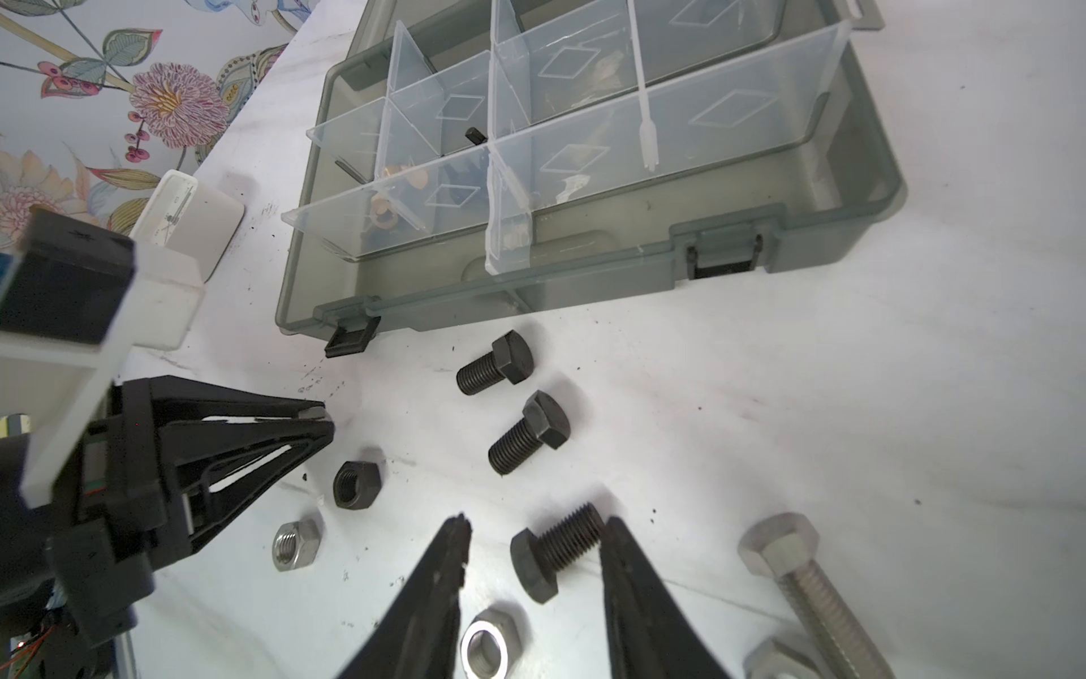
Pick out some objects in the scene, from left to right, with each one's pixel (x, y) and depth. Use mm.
1. black hex nut: [357, 485], 227 mm
2. black hex bolt: [510, 357], 188 mm
3. black hex bolt: [537, 561], 157 mm
4. black hex bolt: [543, 421], 172 mm
5. gray plastic organizer box: [807, 202], 175 mm

